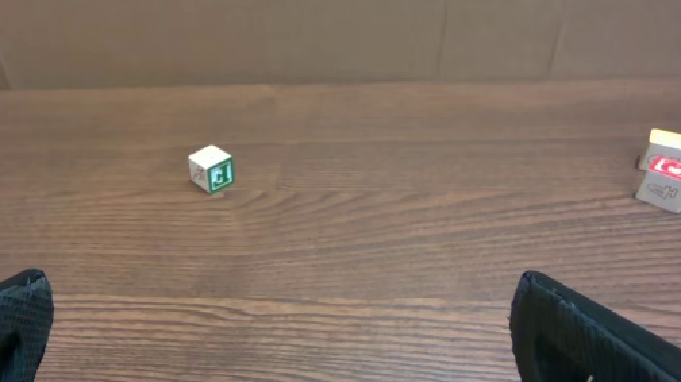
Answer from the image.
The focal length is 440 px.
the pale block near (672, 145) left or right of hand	Right.
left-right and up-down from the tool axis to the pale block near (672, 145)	0.346 m right, 0.099 m down.
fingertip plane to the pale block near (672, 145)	0.269 m.
